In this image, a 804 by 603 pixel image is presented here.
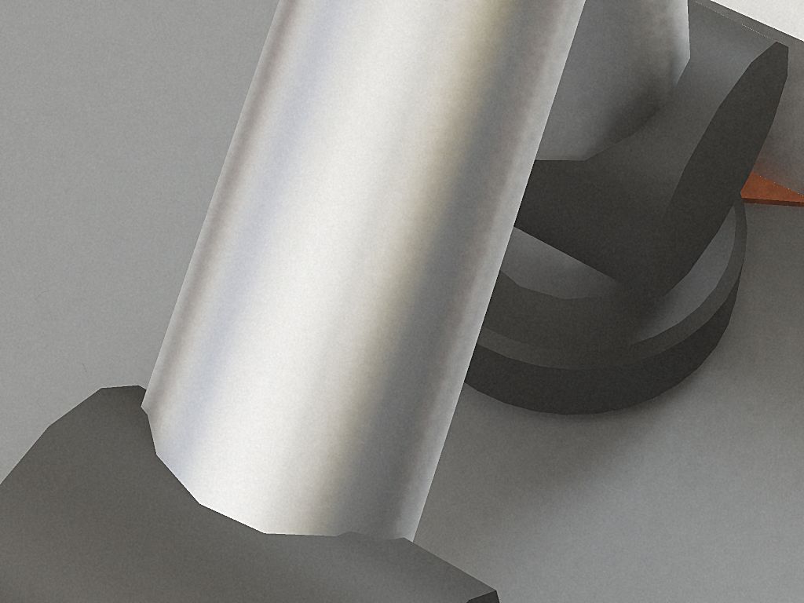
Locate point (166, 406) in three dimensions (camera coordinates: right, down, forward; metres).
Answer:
(-0.049, 0.022, 0.559)

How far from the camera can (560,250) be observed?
0.796 metres

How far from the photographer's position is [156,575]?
0.535 meters

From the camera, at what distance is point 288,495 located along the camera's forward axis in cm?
54.5

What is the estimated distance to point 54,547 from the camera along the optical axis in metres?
0.540

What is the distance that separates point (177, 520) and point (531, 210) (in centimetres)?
26.3

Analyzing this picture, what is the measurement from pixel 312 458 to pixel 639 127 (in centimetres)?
23.8

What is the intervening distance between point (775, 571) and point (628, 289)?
3.82 inches

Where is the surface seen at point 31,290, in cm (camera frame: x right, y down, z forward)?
(-12.0, -0.4, 87.9)

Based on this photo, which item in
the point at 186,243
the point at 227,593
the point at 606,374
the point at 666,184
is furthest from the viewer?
the point at 186,243

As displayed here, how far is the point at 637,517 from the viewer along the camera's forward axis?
83.6 centimetres

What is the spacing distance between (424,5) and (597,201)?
21.1 centimetres

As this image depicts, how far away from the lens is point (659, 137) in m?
0.754

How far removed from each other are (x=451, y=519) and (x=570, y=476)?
0.040 m

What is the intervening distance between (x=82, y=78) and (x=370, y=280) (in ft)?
1.289

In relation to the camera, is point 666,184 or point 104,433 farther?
point 666,184

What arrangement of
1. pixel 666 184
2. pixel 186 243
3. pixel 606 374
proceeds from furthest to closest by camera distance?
pixel 186 243 → pixel 606 374 → pixel 666 184

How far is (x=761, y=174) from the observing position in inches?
35.52

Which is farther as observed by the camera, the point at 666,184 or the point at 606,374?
the point at 606,374

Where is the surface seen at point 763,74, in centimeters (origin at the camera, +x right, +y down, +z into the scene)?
(10.4, -6.5, 78.2)

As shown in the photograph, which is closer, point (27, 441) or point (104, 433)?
point (104, 433)

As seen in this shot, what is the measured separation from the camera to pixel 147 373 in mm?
862

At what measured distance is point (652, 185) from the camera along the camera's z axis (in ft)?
2.481
